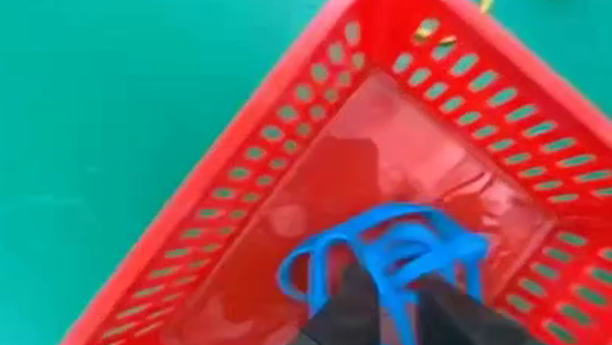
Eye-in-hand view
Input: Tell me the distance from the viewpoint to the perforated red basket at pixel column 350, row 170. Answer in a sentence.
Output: That's 17.6 centimetres.
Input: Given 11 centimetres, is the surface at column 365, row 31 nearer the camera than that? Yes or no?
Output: No
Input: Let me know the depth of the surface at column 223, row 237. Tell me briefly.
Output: Looks like 16.6 centimetres.
